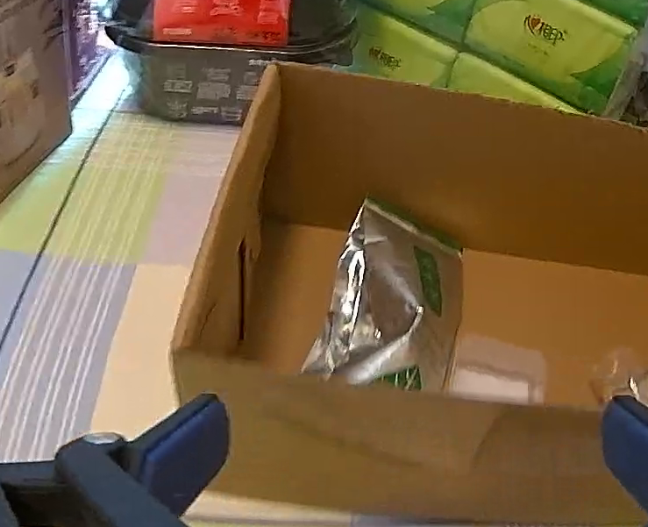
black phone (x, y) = No black phone in view
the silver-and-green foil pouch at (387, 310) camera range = 37.1 cm
